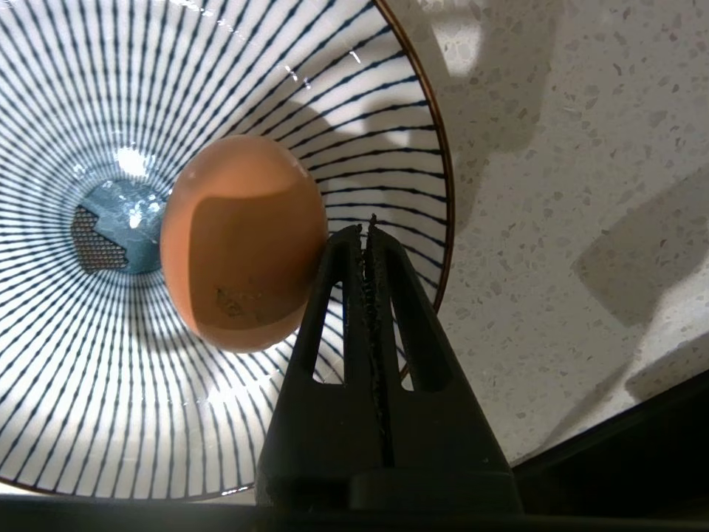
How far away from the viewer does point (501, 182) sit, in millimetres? 160
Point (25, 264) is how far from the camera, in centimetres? 14.1
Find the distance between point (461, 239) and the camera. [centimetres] 16.6
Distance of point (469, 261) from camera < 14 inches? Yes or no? yes
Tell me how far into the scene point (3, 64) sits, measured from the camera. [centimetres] 11.9
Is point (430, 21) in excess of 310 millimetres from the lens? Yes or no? no
